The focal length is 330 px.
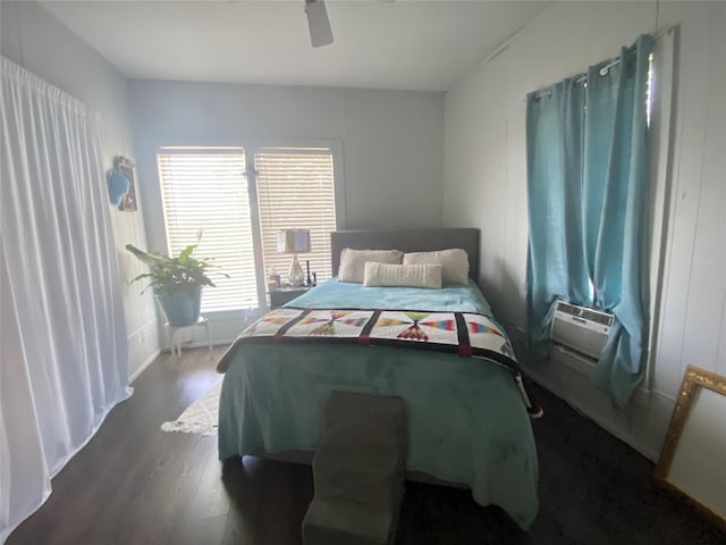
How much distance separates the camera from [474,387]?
1425mm

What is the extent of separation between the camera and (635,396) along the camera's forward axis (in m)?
1.80

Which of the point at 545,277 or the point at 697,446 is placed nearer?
the point at 697,446

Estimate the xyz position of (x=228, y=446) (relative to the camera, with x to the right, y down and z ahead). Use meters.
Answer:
(-0.73, 0.94, 1.79)

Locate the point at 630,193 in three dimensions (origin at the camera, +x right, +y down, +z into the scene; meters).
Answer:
(1.35, -0.40, 1.68)

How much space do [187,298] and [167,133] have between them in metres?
1.65

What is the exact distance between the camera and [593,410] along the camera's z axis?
6.86ft

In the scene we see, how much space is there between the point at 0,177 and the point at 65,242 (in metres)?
0.50

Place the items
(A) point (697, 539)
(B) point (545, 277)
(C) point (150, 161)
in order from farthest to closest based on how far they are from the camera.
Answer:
(C) point (150, 161) > (B) point (545, 277) > (A) point (697, 539)

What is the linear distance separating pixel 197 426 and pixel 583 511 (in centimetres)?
217

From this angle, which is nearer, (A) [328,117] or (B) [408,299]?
(B) [408,299]

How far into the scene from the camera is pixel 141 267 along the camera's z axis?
10.3 feet

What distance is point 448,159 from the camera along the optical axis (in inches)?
146

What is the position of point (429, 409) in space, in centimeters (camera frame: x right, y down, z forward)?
(30, 61, 149)

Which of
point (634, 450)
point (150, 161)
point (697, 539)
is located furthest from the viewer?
point (150, 161)

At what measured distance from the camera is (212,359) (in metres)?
3.22

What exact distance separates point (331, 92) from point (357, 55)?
2.48 ft

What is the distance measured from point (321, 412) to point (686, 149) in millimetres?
2071

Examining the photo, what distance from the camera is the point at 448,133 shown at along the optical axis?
366cm

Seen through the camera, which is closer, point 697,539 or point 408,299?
point 697,539

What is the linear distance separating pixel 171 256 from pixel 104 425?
1.75 meters

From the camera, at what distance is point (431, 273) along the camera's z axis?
2.74 metres

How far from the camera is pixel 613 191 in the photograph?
5.83 feet
